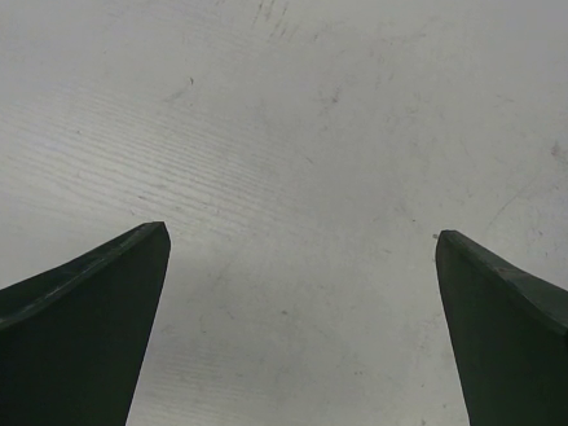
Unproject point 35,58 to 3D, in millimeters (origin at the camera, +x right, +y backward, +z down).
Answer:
(-144, -298, -90)

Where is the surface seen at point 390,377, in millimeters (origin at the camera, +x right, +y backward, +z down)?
(72, -348, 111)

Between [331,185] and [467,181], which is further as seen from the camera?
[467,181]

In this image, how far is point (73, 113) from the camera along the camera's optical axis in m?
0.30

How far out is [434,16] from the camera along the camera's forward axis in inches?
14.31

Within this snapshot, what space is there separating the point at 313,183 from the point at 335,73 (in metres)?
0.08

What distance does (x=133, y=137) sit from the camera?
1.019 ft

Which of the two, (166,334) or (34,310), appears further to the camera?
(166,334)

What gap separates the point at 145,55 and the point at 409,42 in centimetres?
18.4

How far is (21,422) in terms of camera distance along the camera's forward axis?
0.08 m

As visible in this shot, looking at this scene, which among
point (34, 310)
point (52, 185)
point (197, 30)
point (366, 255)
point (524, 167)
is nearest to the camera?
point (34, 310)

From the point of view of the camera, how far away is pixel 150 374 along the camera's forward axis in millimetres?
310

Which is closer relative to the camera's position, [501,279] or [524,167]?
[501,279]

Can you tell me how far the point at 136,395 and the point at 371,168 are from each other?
20.4cm

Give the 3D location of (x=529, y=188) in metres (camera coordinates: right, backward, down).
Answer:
(0.191, -0.381, -0.019)

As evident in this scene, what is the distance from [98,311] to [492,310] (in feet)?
0.26

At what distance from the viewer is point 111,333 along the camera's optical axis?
0.382 feet

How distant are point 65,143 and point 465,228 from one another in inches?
10.72

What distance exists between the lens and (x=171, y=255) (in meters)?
0.31

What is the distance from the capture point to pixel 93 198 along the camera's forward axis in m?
0.30

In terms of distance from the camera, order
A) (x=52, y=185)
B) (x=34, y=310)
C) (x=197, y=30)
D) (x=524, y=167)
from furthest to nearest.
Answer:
(x=524, y=167), (x=197, y=30), (x=52, y=185), (x=34, y=310)

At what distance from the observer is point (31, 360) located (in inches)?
3.36

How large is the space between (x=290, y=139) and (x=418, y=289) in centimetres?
13.8
